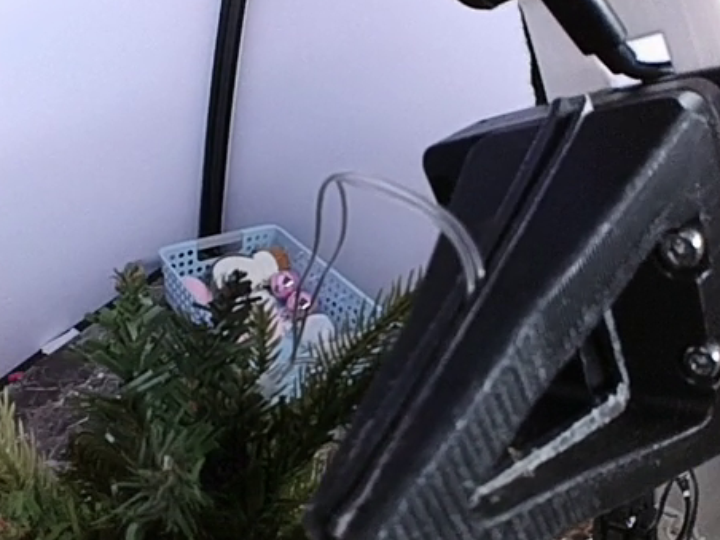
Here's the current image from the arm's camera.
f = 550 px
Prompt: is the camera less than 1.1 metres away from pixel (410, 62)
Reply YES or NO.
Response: YES

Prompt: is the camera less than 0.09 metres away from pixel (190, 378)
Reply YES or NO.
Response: NO

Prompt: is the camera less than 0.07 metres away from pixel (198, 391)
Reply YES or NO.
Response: NO

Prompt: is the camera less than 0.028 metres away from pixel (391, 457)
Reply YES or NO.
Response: NO

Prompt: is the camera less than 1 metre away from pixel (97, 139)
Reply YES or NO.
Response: YES

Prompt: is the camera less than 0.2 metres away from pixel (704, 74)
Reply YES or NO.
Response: YES

